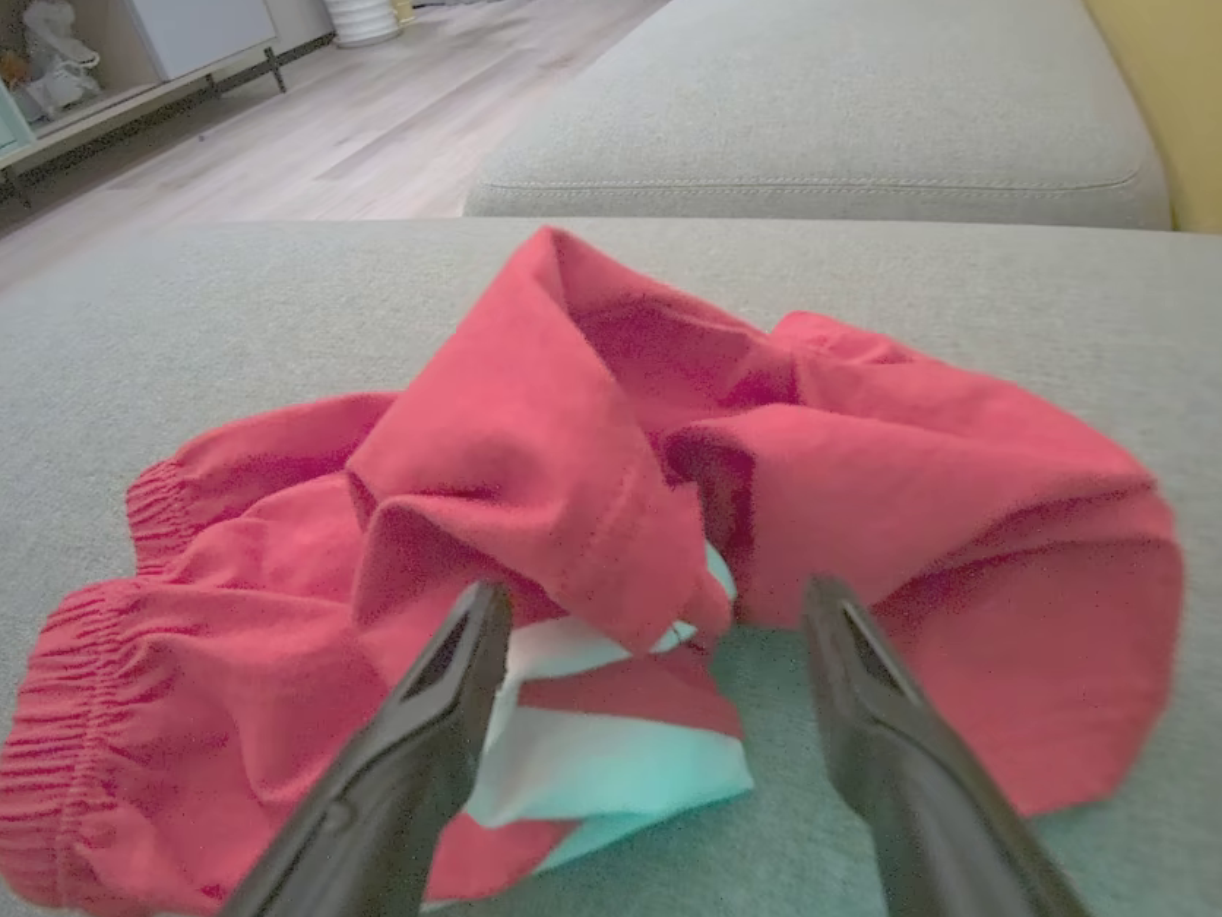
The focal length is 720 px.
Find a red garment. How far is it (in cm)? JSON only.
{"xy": [614, 429], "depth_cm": 11.7}
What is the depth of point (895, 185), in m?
0.505
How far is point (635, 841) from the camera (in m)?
0.161
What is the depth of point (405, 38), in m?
2.979
